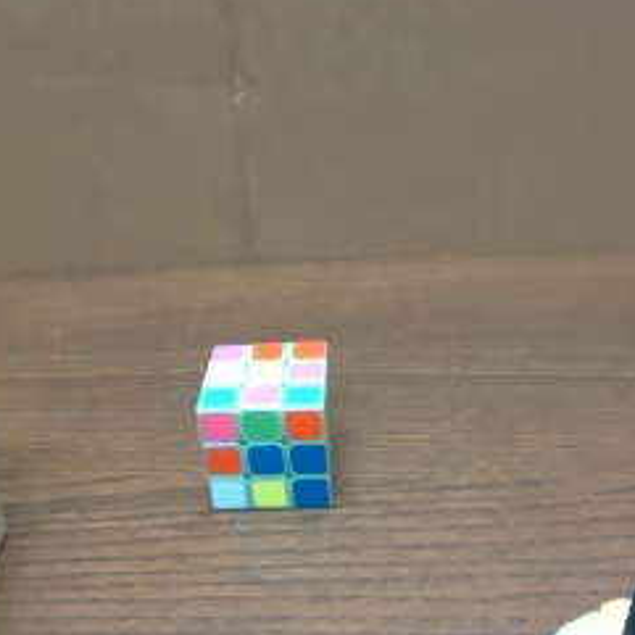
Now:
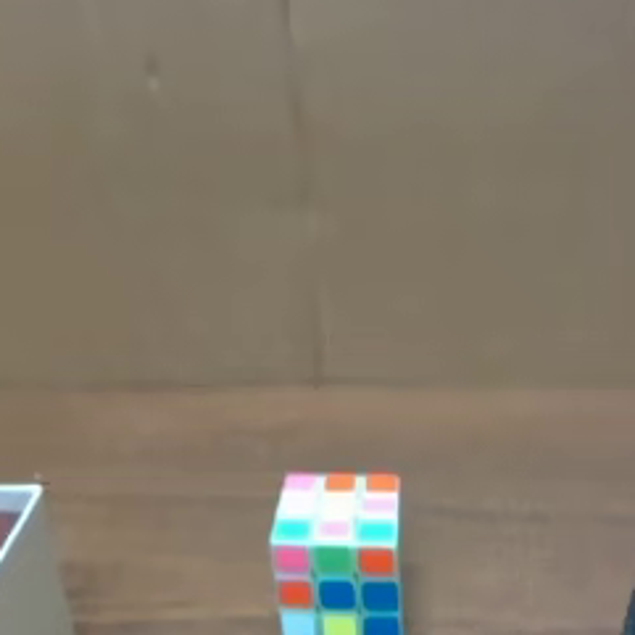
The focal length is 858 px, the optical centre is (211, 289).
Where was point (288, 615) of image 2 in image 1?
[217, 482]
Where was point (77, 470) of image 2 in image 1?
[2, 356]
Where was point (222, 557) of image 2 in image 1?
[152, 432]
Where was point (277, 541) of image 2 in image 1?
[204, 409]
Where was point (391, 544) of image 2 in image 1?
[318, 407]
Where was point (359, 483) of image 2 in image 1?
[287, 351]
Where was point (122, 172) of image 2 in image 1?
[36, 45]
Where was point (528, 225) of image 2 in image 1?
[458, 89]
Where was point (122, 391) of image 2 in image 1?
[50, 278]
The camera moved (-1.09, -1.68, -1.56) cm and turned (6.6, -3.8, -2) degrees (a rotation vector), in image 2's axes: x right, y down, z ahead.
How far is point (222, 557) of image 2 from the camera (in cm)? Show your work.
Match in image 1: (152, 432)
Lens distortion: small
Without the rotation = (152, 432) rotated by (-6.6, 3.8, 2) degrees = (201, 534)
Disparity in y = 534 - 557 = -23 px
Pixels from centre = 534 - 289 = 245 px
Depth = (focal length * move down - pixels from centre * move ahead) / disparity = (858 * (-1.68) - 245 * (-1.56)) / (-23) = (-1441.44 - (-382.2)) / (-23) = -1059.24 / (-23) = 46.1 cm
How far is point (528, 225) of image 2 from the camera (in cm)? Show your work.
Match in image 1: (458, 89)
Lens distortion: small
Without the rotation = (458, 89) rotated by (-6.6, 3.8, 2) degrees = (521, 197)
Disparity in y = 197 - 225 = -28 px
Pixels from centre = 197 - 289 = -92 px
Depth = (focal length * move down - pixels from centre * move ahead) / disparity = (858 * (-1.68) - (-92) * (-1.56)) / (-28) = (-1441.44 - 143.52) / (-28) = -1584.96 / (-28) = 56.6 cm
